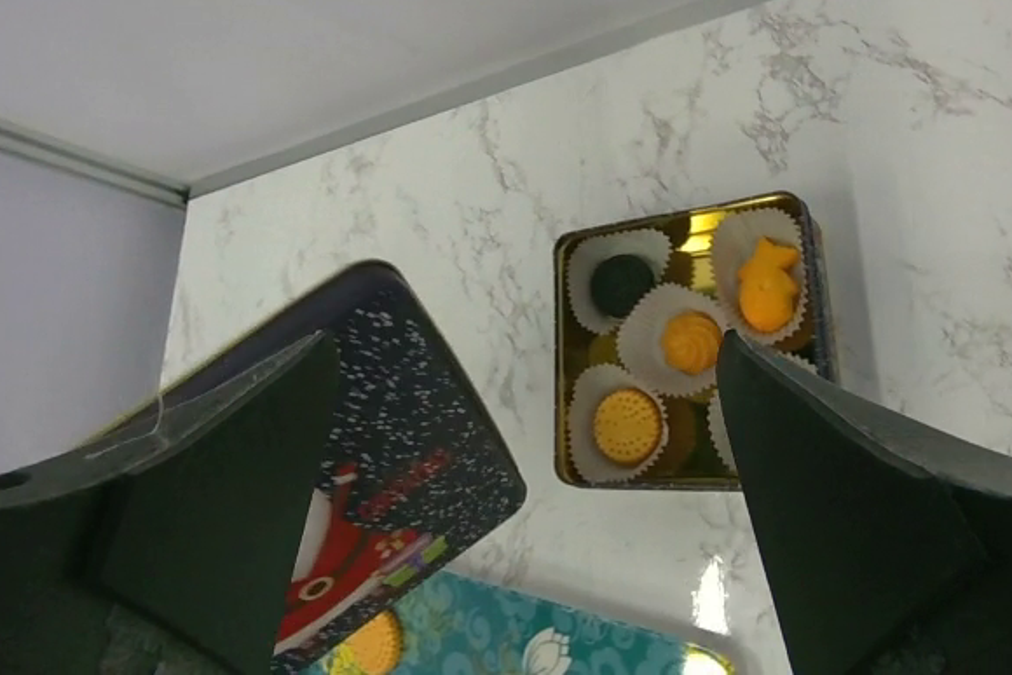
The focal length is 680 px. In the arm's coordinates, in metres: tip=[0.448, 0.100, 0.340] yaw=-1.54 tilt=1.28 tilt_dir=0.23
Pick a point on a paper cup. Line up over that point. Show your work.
Paper cup: at (649, 246)
Spot straight below the gripper: (822, 447)
Offset right in the image ≈ -0.089 m
Offset up in the image ≈ 0.139 m
Image right, in the arm's axes = (cos(yaw), sin(yaw)) = (cos(-1.54), sin(-1.54)) = (0.031, -1.000)
Image up, in the arm's axes = (-sin(yaw), cos(yaw)) = (1.000, 0.031)
Move = offset right * image right + offset up * image up = -0.089 * (0.031, -1.000) + 0.139 * (1.000, 0.031) = (0.136, 0.093) m
Goal = tip + move = (0.448, 0.100) + (0.136, 0.093) = (0.584, 0.193) m
Length of the move = sqrt(0.136^2 + 0.093^2) = 0.165 m
Lined up to begin with (within 0.02 m)? 0.165 >= 0.02, so no
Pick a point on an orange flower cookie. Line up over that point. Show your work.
Orange flower cookie: at (766, 295)
Spot straight below the gripper: (822, 447)
Offset right in the image ≈ -0.014 m
Offset up in the image ≈ 0.090 m
Image right, in the arm's axes = (cos(yaw), sin(yaw)) = (cos(-1.54), sin(-1.54)) = (0.031, -1.000)
Image up, in the arm's axes = (-sin(yaw), cos(yaw)) = (1.000, 0.031)
Move = offset right * image right + offset up * image up = -0.014 * (0.031, -1.000) + 0.090 * (1.000, 0.031) = (0.090, 0.017) m
Goal = tip + move = (0.448, 0.100) + (0.090, 0.017) = (0.538, 0.117) m
Length of the move = sqrt(0.090^2 + 0.017^2) = 0.092 m
Lined up to begin with (within 0.02 m)? 0.092 >= 0.02, so no
